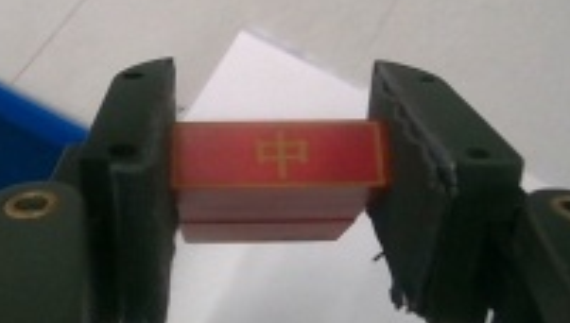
Compared with point [231, 143], the white sheet seen at [296, 310] is farther from the lens by 7.1 cm.
Compared with point [120, 100], point [267, 89] is farther from the lens by 10.5 cm.
Compared with point [372, 131], point [514, 58] is farther from the lens by 11.4 cm.
Seen from the camera, point [500, 69] lies at a depth of 22.0 cm.
Looking through the camera, point [472, 211] is about 8.6 cm away.
Measured in 3D, the distance from the white sheet seen at [296, 310] to point [267, 89] is 7.1 cm.
Point [514, 58] and point [120, 100] sit about 16.7 cm from each other.
